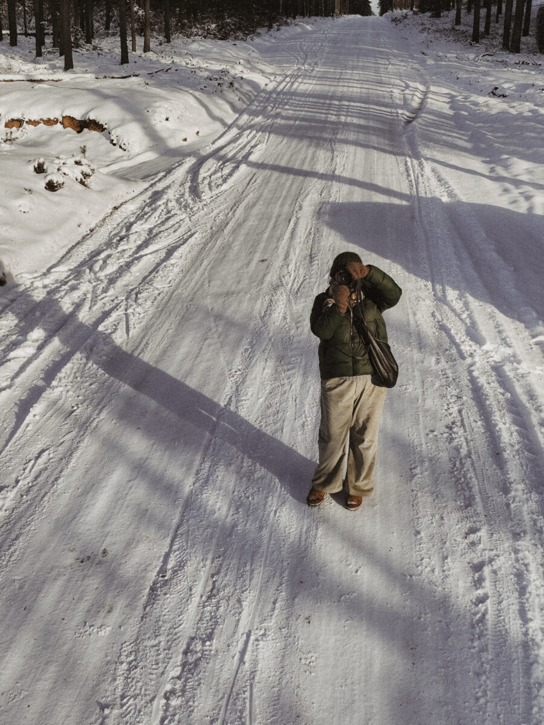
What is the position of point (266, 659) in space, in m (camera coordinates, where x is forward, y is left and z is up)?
(2.72, 0.03, -1.62)

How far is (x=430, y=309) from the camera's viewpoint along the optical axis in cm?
579

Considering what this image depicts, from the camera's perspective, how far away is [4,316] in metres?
5.84

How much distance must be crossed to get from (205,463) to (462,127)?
43.5 ft

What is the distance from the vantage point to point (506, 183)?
944 centimetres

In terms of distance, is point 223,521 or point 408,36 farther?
point 408,36

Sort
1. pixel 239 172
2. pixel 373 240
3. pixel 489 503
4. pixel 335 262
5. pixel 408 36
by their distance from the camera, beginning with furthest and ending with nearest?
1. pixel 408 36
2. pixel 239 172
3. pixel 373 240
4. pixel 489 503
5. pixel 335 262

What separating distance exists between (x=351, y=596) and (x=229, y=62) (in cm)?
2723

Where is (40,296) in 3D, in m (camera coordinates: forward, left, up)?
(6.25, 2.90, 0.83)

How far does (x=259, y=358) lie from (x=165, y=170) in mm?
7438

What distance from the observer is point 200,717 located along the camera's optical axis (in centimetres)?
249

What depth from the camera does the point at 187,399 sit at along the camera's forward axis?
4688 mm

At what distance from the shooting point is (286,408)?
451 centimetres

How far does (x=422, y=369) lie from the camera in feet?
16.1

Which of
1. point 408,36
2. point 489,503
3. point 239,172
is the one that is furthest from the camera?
point 408,36

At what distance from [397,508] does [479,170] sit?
889 cm

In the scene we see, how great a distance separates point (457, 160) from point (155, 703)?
36.6 feet

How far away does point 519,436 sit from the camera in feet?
13.5

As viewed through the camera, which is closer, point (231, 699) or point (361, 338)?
point (231, 699)

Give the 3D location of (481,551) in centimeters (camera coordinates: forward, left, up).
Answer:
(324, -136, -123)

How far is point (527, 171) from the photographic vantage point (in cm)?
988

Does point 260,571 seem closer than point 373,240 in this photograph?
Yes

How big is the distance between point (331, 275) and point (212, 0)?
51.0 meters
